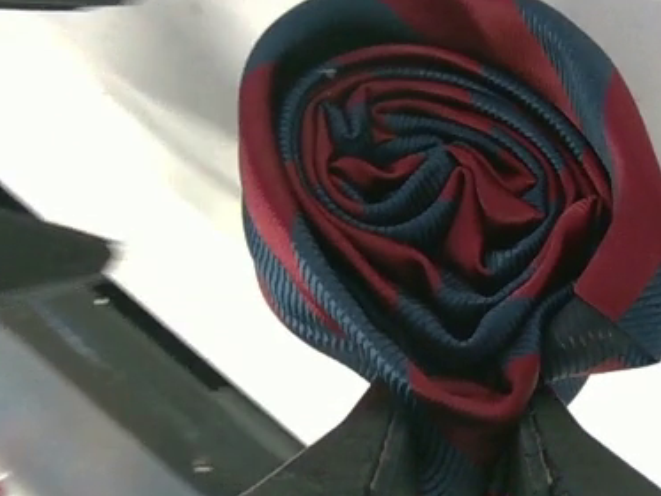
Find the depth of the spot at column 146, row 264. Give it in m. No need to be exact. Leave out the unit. 0.39
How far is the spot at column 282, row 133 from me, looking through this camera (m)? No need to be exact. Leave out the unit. 0.13
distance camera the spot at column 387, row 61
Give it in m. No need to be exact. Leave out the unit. 0.13
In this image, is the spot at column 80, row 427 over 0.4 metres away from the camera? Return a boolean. True
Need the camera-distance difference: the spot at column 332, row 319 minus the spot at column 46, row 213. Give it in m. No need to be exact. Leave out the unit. -0.31
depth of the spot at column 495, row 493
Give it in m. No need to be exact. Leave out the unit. 0.12
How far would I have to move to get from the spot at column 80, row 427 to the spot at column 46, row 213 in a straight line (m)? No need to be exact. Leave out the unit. 0.23
